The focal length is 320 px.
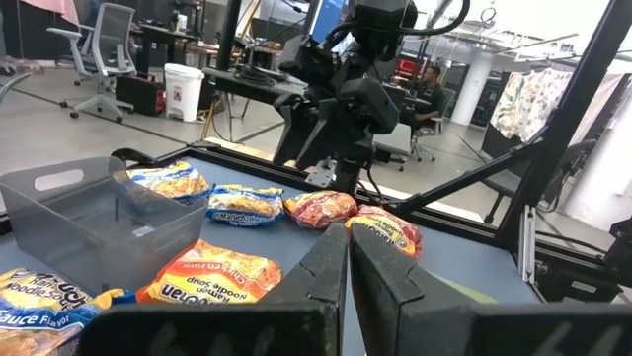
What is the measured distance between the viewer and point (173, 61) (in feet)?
14.386

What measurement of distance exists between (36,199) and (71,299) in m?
0.181

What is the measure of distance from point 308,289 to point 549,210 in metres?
4.580

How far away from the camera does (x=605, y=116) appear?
11.448ft

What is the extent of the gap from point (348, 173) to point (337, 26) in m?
0.372

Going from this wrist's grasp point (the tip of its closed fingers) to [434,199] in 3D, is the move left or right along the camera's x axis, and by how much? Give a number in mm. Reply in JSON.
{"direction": "right", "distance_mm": 231}

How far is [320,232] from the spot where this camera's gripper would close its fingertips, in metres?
0.453

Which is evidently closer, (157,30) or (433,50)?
(157,30)

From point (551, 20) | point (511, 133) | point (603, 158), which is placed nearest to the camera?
point (603, 158)

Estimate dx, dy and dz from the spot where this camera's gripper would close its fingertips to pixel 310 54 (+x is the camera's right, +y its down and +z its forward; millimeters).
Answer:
(-19, -151, 224)

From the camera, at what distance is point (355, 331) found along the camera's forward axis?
0.367 metres

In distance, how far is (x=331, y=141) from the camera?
13.51 inches

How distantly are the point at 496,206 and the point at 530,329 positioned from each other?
2.468 meters

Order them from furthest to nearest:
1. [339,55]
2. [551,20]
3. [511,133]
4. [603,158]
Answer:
[511,133] → [551,20] → [603,158] → [339,55]

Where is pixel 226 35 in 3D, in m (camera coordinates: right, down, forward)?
(-0.336, -0.531, 1.159)

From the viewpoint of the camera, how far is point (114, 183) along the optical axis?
1.531ft

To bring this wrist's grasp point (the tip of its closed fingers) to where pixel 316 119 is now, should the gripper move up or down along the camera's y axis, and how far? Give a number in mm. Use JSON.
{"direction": "up", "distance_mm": 97}

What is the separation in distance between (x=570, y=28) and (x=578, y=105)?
4.727 metres

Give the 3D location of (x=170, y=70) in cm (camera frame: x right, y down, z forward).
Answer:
(-170.2, -126.4, 364.3)

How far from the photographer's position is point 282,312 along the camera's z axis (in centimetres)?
3.5

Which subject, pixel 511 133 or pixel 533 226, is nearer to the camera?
pixel 533 226

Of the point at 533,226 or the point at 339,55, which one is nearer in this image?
the point at 339,55

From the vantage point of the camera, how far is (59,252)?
33.1 cm

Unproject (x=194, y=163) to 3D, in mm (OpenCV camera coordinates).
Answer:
(-276, -39, 706)

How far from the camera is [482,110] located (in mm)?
5123

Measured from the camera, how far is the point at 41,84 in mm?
3879

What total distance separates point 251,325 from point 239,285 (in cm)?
34.4
